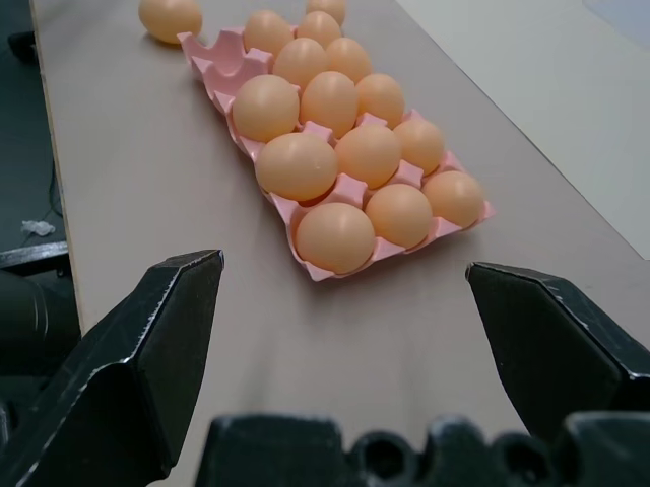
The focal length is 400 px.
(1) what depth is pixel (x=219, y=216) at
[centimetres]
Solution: The scene depth at pixel (x=219, y=216) is 25.0 cm.
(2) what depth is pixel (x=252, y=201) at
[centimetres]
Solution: The scene depth at pixel (x=252, y=201) is 26.2 cm.
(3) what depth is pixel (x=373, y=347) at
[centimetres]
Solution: The scene depth at pixel (x=373, y=347) is 21.6 cm.
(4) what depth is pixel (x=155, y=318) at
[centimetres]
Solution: The scene depth at pixel (x=155, y=318) is 6.3 cm.
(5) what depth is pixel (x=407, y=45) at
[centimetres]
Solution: The scene depth at pixel (x=407, y=45) is 44.1 cm.
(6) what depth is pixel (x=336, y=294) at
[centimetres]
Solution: The scene depth at pixel (x=336, y=294) is 23.2 cm.
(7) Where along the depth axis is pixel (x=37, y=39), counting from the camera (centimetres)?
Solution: From where the picture was taken, pixel (x=37, y=39) is about 31.6 cm away.
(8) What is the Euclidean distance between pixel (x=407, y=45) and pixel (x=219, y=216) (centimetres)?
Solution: Straight-line distance, pixel (x=407, y=45) to pixel (x=219, y=216): 32.0 cm.
